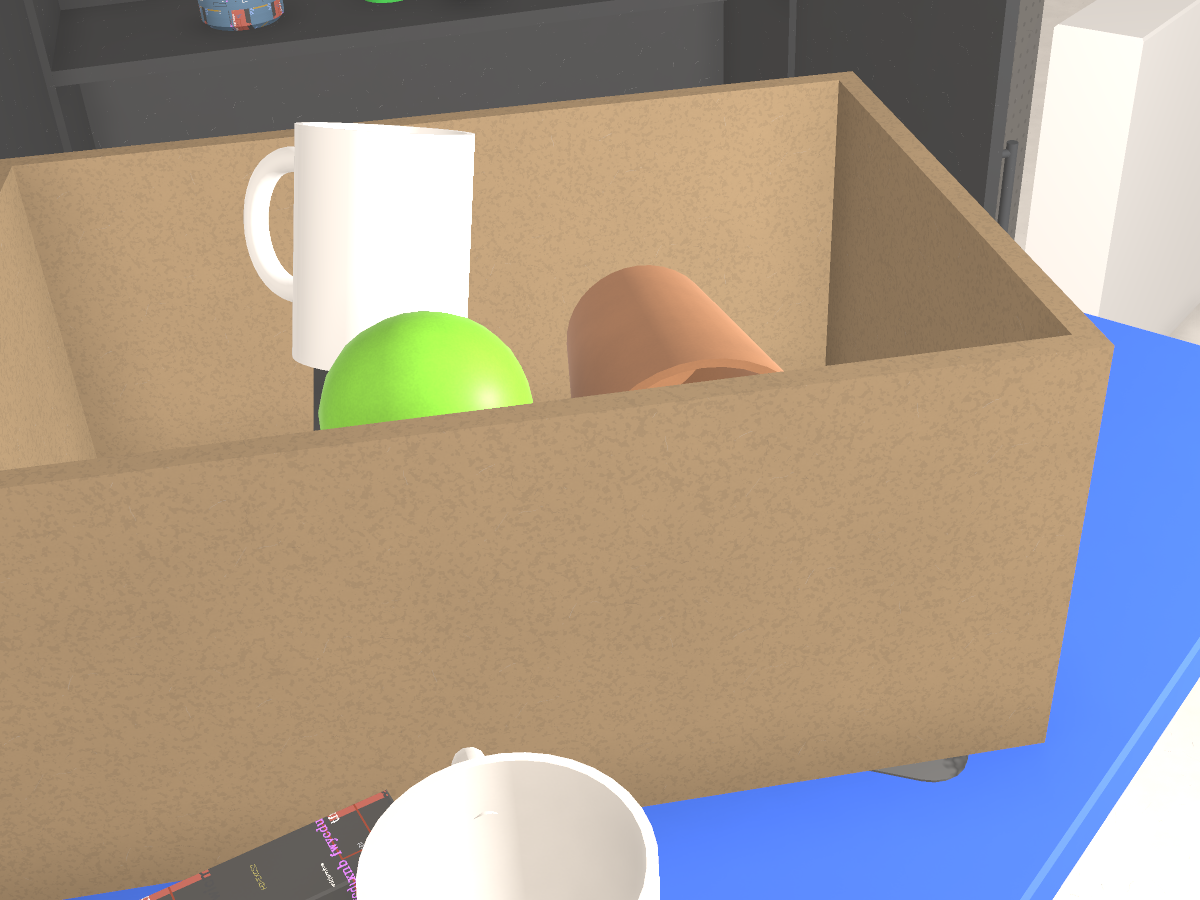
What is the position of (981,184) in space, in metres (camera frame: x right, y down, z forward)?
(0.357, -0.249, 1.345)

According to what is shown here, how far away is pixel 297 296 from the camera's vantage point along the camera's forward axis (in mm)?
545

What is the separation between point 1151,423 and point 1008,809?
0.907 ft

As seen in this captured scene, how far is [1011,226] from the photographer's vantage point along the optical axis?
2.345 metres

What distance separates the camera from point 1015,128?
222.7cm

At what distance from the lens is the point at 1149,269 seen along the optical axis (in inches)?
92.38

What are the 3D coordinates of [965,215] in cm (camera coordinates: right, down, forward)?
(13.3, -8.5, 52.3)

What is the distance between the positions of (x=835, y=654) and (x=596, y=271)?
25.5 cm

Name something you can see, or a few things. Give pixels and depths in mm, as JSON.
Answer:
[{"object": "mug", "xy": [365, 228], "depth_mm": 522}]

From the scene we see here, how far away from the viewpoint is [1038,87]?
11.947ft

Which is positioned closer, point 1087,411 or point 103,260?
point 1087,411

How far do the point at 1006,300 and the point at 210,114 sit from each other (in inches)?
56.46

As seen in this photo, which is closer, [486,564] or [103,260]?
[486,564]

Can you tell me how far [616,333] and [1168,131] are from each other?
1.946m

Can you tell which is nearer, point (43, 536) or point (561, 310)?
point (43, 536)

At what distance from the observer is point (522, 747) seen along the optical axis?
492 mm

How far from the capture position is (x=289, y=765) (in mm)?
479

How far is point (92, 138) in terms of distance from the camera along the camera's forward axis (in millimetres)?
1712
